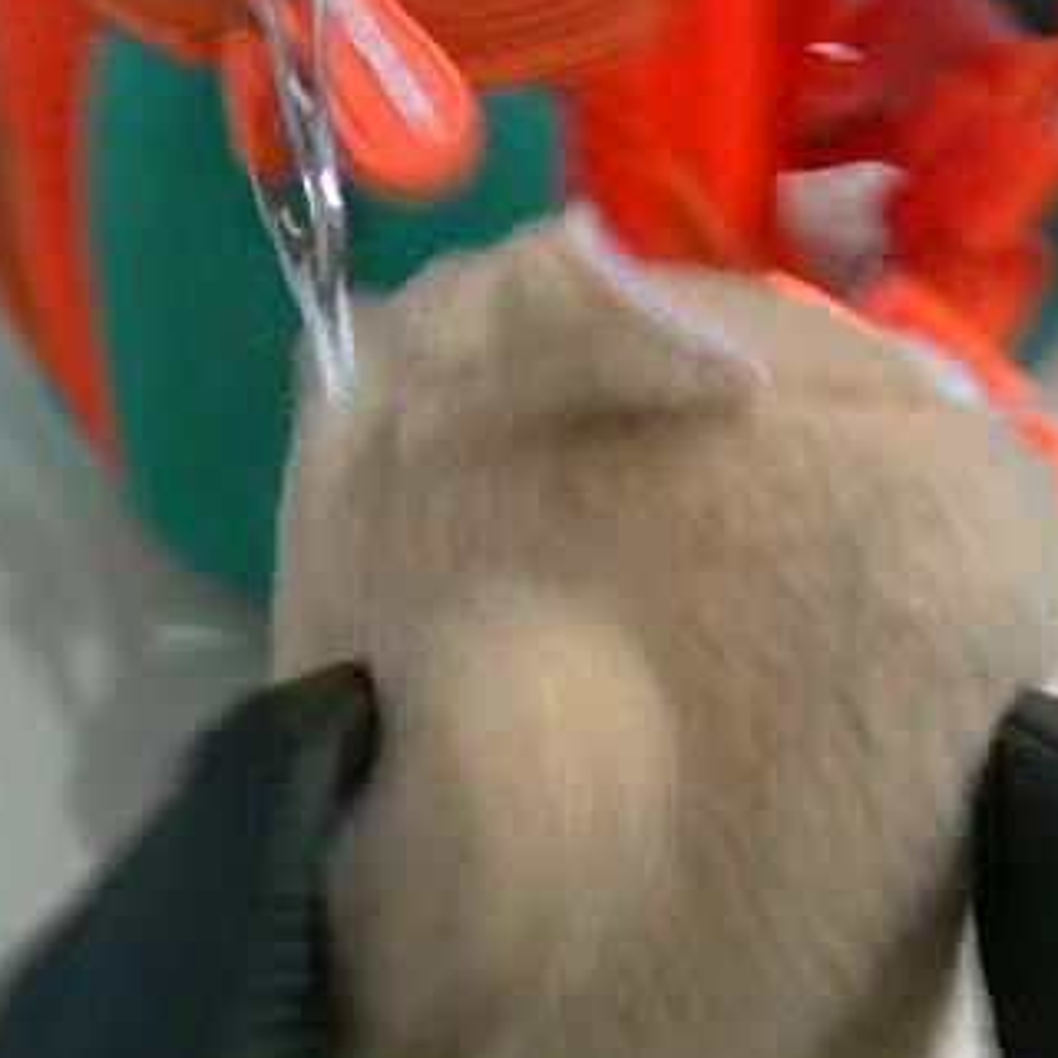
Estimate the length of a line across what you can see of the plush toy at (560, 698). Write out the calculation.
Physical span: about 5.5 cm
Endpoints: (274, 608), (968, 827)
Span in the image = sqrt((968 - 274)^2 + (827 - 608)^2) = 728 px
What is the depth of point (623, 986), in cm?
8.5
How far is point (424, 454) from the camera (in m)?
0.094
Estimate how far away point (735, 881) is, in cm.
8.4
